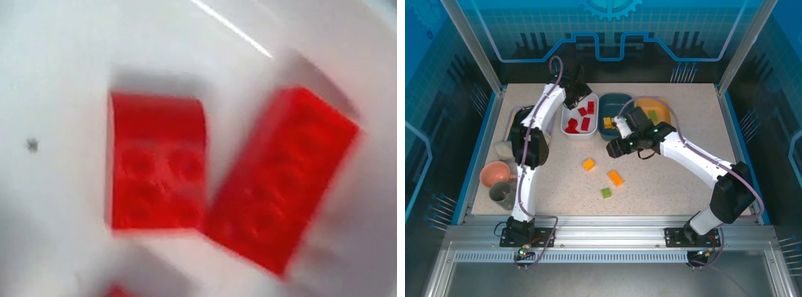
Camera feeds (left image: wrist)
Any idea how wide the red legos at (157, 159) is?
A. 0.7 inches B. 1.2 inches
B. 1.2 inches
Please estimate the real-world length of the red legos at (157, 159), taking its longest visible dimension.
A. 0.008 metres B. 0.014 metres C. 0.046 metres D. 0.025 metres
C. 0.046 metres
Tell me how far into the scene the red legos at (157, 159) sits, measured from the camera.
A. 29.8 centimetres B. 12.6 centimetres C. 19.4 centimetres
C. 19.4 centimetres
